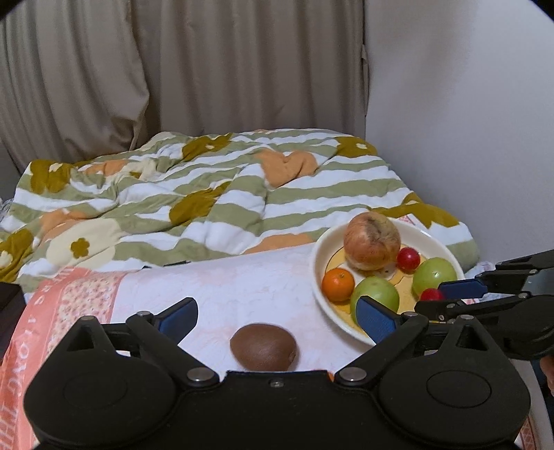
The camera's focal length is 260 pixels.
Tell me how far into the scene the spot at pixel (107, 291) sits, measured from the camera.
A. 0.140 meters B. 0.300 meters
B. 0.300 meters
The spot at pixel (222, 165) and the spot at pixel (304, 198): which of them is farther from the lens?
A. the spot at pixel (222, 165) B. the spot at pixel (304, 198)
A. the spot at pixel (222, 165)
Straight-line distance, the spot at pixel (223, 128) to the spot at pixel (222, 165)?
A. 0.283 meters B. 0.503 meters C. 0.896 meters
B. 0.503 meters
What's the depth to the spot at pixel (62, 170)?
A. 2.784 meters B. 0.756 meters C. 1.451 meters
B. 0.756 meters
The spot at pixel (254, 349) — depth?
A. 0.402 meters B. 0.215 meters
B. 0.215 meters
